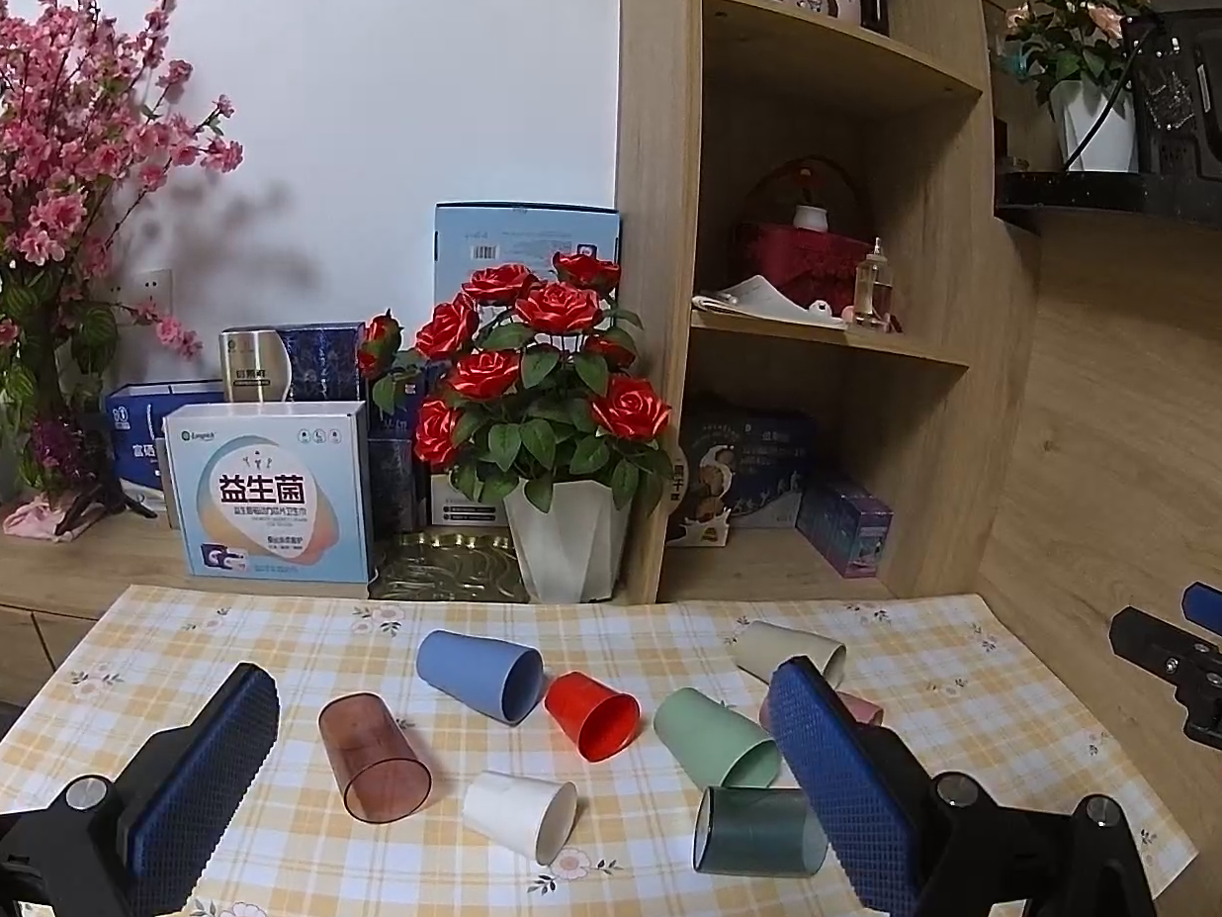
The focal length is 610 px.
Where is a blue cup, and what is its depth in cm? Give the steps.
Pixel: (493, 678)
Opposite edges: (466, 705), (494, 639)
Apparent size = √((494 − 466)² + (705 − 639)²) = 72 px
Physical size ≈ 6.5 cm
Distance from the camera = focal length × physical size ÷ apparent size = 610 × 6.5 ÷ 72 = 55.1 cm
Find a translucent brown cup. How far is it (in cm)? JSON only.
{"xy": [378, 772], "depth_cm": 39.2}
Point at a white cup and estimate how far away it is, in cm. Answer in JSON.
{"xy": [526, 816], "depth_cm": 36.6}
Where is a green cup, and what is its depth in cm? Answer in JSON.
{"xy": [719, 745], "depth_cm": 42.2}
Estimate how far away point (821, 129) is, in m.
0.788
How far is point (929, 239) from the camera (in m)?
0.664
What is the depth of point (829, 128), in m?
0.786
